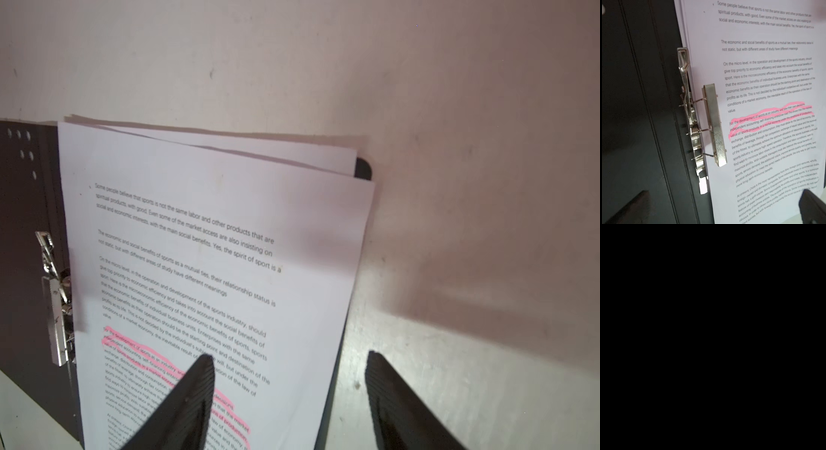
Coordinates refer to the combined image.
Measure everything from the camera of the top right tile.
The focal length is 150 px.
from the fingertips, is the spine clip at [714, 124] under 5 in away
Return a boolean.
true
